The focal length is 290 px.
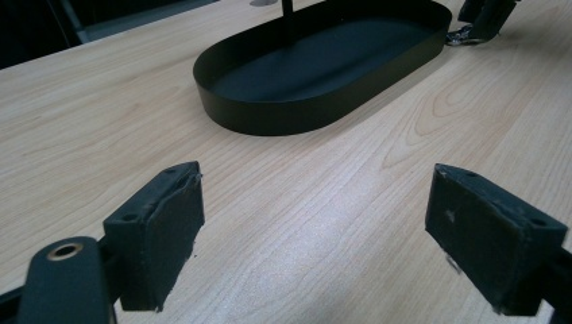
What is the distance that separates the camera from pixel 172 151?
0.23 metres

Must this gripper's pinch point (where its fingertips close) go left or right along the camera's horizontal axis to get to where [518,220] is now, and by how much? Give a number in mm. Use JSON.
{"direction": "right", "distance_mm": 40}

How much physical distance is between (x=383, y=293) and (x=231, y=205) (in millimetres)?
98

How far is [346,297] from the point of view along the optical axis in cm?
13.7

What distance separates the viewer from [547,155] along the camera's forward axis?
0.19 meters

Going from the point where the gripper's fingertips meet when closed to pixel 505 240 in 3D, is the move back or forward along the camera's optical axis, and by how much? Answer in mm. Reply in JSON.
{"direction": "back", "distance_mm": 49}

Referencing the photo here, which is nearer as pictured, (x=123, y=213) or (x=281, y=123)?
(x=123, y=213)

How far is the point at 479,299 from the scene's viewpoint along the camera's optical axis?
0.432 feet

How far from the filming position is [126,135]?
248mm

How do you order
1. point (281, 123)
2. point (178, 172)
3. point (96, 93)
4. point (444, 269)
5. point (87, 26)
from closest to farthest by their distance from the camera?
1. point (178, 172)
2. point (444, 269)
3. point (281, 123)
4. point (96, 93)
5. point (87, 26)

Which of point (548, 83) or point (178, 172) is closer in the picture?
point (178, 172)

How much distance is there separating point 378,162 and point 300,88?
0.12 meters

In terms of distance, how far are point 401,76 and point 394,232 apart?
6.62 inches

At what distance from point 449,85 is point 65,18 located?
171.5 centimetres

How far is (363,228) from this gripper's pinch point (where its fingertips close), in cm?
6.6

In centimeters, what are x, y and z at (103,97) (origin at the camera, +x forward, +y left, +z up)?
(30.1, 18.9, 6.7)

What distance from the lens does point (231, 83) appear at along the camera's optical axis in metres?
0.29

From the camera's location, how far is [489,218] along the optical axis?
6.8 cm

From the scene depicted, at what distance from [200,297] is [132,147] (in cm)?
14.5

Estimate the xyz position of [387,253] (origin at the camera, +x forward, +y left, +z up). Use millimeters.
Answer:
(151, -53, -47)

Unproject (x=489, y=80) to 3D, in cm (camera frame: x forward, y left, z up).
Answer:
(26.0, -18.2, 7.3)

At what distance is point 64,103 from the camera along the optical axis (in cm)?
30.1

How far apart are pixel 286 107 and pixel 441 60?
0.623 feet

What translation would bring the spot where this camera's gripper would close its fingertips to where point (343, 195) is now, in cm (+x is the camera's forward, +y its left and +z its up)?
(6.8, -2.6, -1.3)

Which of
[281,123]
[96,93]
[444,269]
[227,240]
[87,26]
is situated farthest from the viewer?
[87,26]

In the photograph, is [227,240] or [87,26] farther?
[87,26]

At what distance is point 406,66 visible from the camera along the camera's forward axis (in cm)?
26.8
